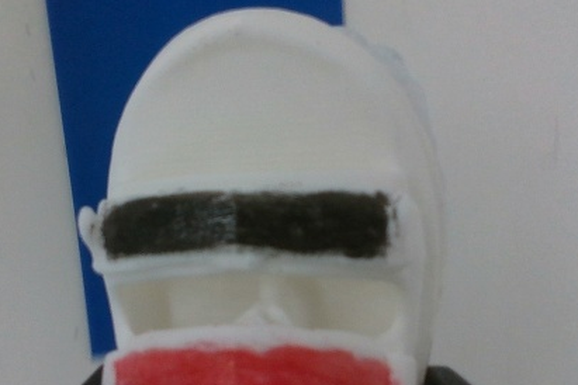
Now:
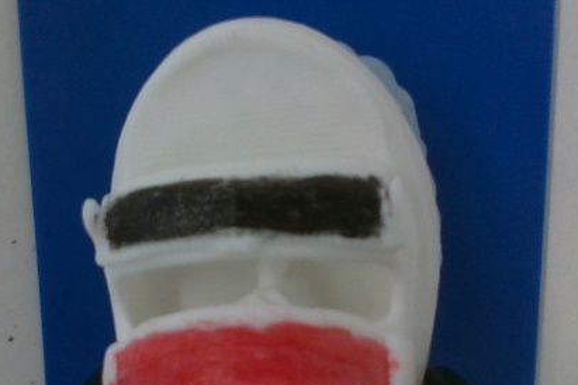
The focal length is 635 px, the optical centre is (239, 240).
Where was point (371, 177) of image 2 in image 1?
moved
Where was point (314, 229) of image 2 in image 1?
moved
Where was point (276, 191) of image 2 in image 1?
moved
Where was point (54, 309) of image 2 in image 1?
[62, 45]
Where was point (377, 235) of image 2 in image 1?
moved
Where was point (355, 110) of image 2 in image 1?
moved
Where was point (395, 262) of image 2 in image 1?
moved
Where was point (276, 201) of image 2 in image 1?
moved
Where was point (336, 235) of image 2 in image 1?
moved
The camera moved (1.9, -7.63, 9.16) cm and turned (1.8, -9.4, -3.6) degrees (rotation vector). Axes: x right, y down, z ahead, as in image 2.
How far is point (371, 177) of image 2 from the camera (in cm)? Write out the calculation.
Same point in image 1: it moved, so can't triangulate
Depth ~ 9.7 cm
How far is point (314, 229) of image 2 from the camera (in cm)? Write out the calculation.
Same point in image 1: it moved, so can't triangulate
Depth ~ 9.5 cm
